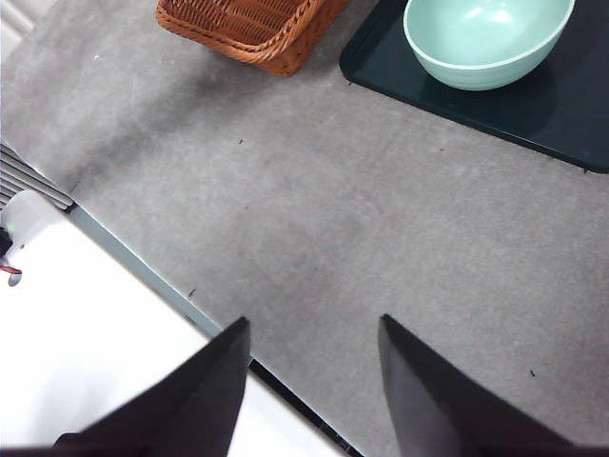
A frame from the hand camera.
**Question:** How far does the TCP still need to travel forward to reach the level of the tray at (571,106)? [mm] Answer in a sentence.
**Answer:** The approach-axis offset between the TCP and the tray at (571,106) is 233 millimeters.

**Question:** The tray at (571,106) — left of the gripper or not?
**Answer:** nope

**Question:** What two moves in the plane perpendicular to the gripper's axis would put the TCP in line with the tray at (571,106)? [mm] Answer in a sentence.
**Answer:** The in-plane displacement from the gripper axis to the tray at (571,106) amounts to 196 millimeters to the right and 39 millimeters up.

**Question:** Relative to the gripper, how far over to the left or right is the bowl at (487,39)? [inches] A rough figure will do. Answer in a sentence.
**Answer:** The sideways correction needed to align the end effector with the bowl at (487,39) is 6 inches to the right.

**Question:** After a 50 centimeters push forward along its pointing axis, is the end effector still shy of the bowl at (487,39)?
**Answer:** nope

